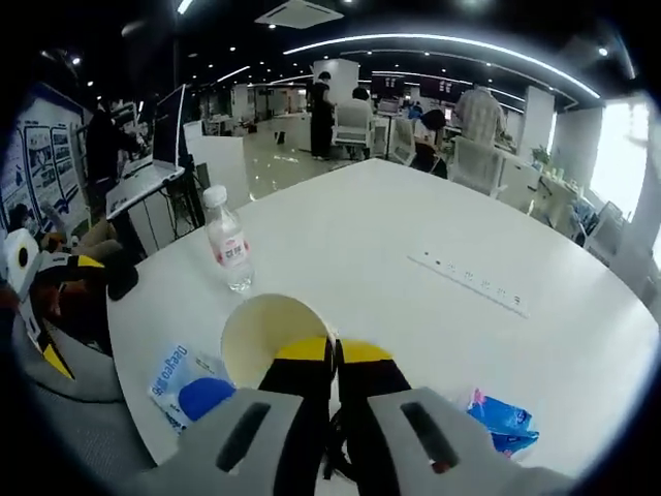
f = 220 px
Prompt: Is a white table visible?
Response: yes

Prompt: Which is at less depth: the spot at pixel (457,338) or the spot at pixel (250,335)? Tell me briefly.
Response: The nearer one is the spot at pixel (250,335).

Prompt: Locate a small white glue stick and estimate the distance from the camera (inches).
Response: I can't spot any small white glue stick.

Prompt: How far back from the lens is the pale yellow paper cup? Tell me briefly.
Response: I'd estimate 4.7 inches.

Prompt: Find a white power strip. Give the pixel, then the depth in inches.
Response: (470,279), 14.6 inches

